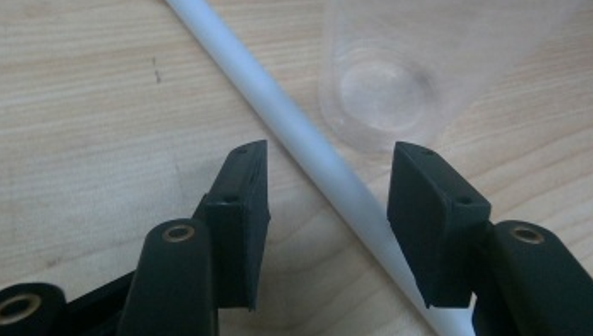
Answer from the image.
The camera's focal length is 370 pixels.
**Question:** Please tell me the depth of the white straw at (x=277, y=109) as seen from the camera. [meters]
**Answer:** 0.124 m

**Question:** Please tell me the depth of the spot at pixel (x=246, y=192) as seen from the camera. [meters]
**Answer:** 0.077 m

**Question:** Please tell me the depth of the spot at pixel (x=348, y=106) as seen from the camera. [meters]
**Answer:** 0.136 m

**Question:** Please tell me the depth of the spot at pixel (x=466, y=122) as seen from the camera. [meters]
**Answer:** 0.140 m

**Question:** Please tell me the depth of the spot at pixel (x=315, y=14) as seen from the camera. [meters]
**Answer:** 0.155 m

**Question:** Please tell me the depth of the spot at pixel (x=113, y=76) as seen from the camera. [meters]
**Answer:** 0.134 m

